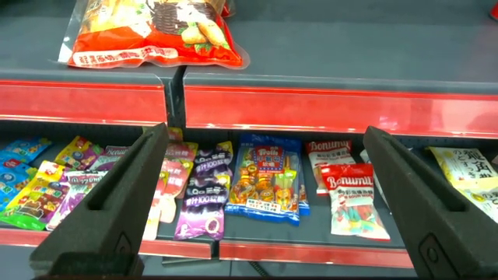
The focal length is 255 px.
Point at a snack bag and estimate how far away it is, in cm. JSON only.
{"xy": [155, 31], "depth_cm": 24.3}
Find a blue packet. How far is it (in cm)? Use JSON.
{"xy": [268, 179], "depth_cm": 49.3}
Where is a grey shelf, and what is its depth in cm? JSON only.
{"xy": [327, 47], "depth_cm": 28.5}
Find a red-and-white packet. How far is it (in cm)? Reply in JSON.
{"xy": [351, 197], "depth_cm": 46.9}
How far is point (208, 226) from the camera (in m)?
0.45
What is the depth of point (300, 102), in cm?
24.0
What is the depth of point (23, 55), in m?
0.27
